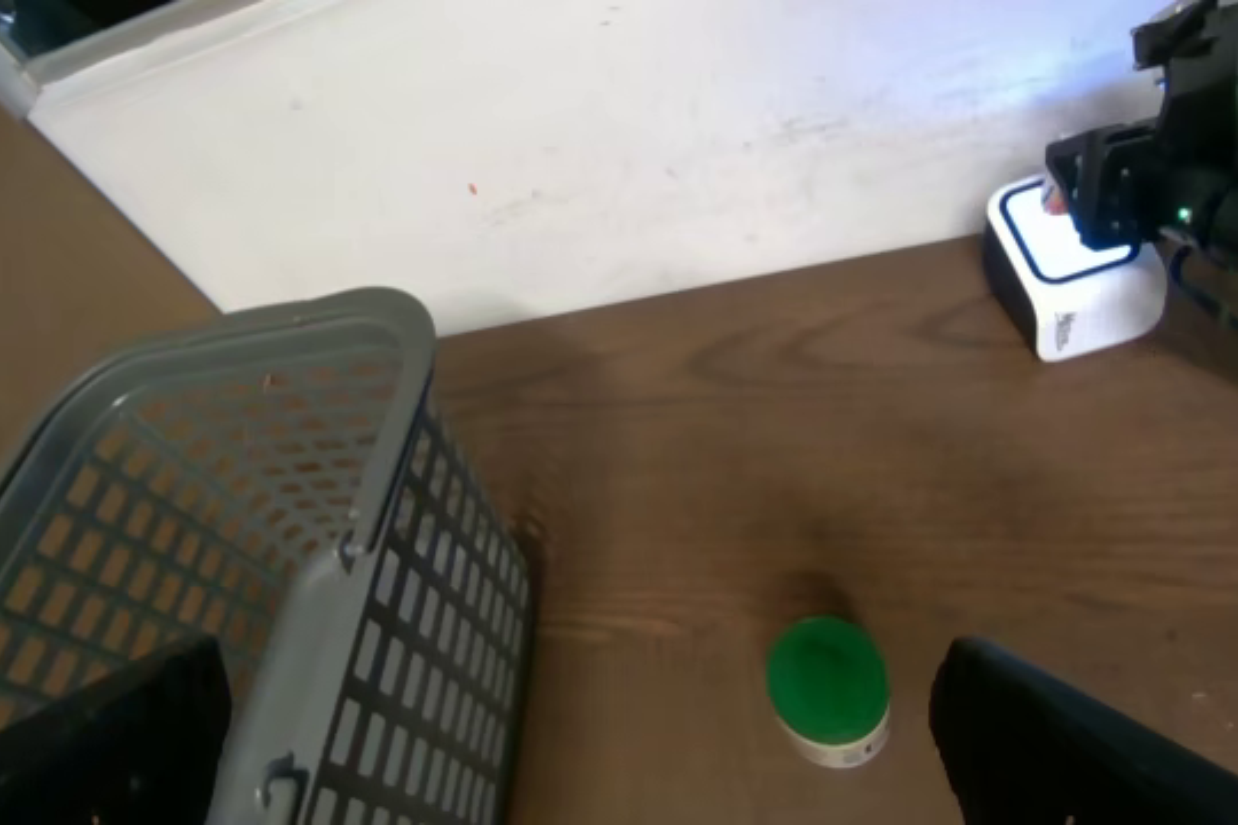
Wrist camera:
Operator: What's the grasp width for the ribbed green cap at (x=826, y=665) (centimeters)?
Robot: 6.2 cm
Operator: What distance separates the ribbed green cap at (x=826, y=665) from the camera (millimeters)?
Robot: 414 mm
